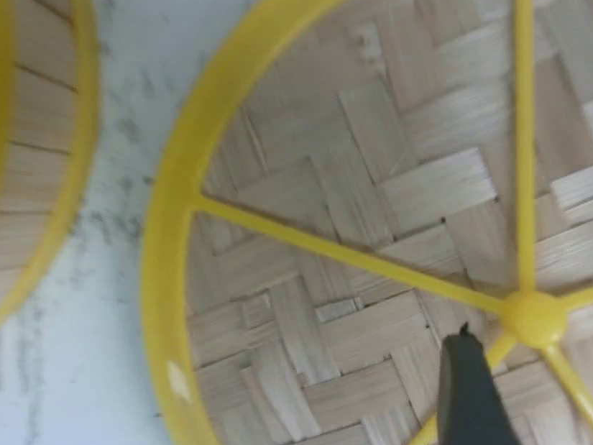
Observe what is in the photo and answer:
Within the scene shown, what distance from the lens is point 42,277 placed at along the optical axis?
208mm

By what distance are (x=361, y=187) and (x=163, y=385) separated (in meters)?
0.085

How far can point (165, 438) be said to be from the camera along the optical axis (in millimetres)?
210

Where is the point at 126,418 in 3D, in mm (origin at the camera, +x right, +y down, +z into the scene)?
(-55, 63, 210)

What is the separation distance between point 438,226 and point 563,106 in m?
0.048

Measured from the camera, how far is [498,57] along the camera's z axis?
0.182 meters

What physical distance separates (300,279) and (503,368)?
0.064m

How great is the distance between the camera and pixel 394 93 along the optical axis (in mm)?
186

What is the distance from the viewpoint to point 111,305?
207 mm

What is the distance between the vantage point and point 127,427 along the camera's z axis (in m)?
0.211

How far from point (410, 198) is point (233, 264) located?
57mm

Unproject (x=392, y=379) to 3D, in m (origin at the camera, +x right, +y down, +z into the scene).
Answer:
(0.029, 0.048, 0.198)

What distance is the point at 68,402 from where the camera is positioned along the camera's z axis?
21.1 cm

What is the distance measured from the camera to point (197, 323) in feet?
0.669
